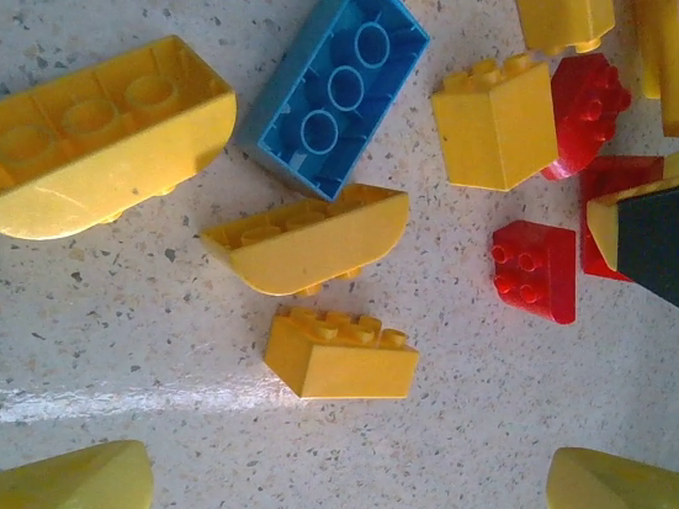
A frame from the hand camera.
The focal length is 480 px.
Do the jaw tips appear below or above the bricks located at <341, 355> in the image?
Below.
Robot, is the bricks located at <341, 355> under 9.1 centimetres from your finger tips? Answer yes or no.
Yes.
